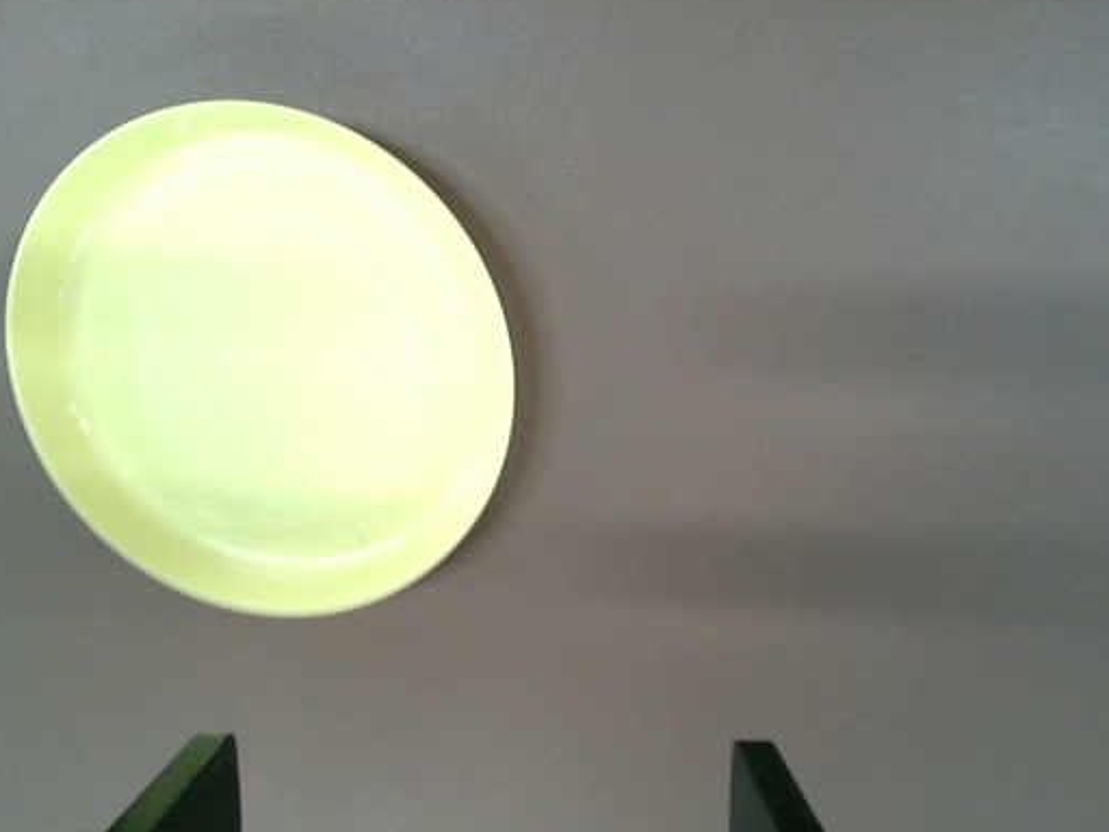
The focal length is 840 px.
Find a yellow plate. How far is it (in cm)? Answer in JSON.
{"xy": [263, 371], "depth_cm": 30.7}
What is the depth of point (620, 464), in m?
0.308
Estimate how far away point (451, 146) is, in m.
0.281
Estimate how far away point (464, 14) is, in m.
0.269
